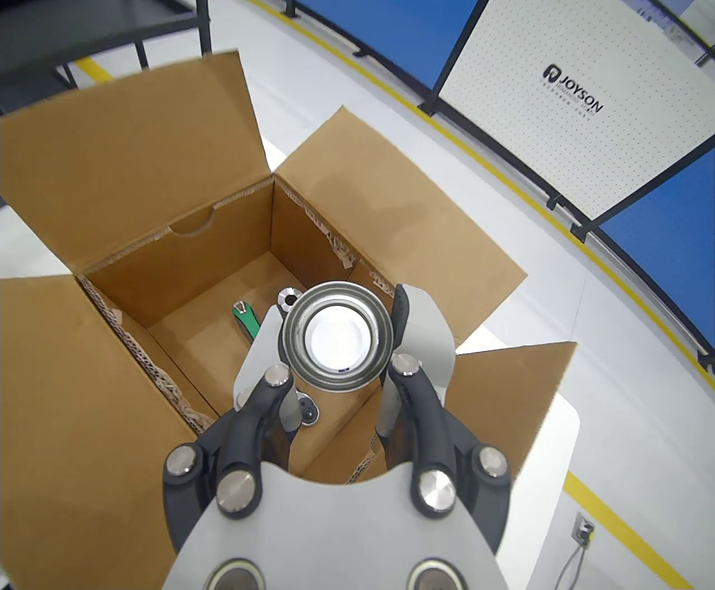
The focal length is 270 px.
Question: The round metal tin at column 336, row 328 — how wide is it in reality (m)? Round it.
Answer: 0.04

